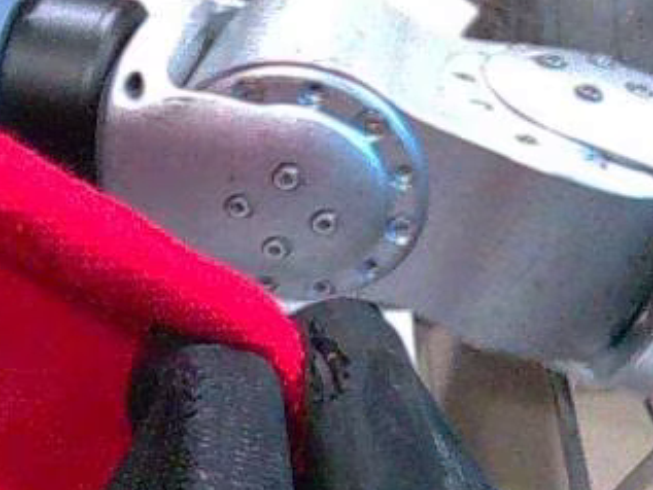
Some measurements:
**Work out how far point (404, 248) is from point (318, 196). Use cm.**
The distance is about 2.1cm.

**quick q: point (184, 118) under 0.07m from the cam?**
No.

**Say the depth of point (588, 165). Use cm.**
The depth is 16.2cm.

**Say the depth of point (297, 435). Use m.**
Roughly 0.074m.

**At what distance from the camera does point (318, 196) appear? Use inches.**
Estimated at 6.4in.

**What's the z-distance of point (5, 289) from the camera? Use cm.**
Roughly 10.0cm from the viewpoint.

